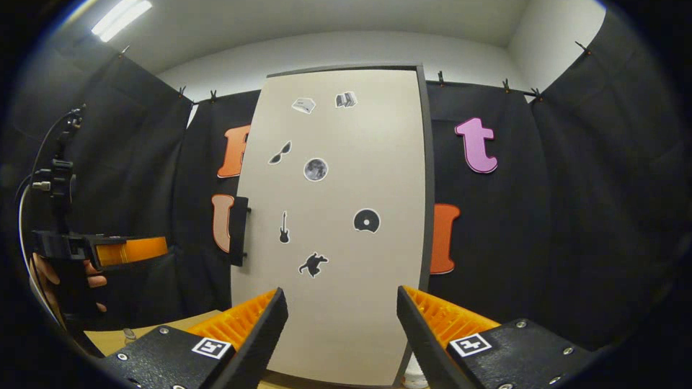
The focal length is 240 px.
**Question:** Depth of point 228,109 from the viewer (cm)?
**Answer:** From where the picture was taken, point 228,109 is about 81.2 centimeters away.

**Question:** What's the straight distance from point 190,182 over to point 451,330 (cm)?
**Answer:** The segment joining point 190,182 and point 451,330 has a length of 95.4 centimeters.

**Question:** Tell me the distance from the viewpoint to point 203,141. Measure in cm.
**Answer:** The estimated depth of point 203,141 from the camera is 78.4 centimeters.

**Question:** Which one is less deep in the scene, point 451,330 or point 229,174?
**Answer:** Checking point 451,330 against point 229,174, the one with less depth is point 451,330.

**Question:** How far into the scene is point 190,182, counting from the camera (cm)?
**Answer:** In camera coordinates, point 190,182 has a depth of 76.0 centimeters.

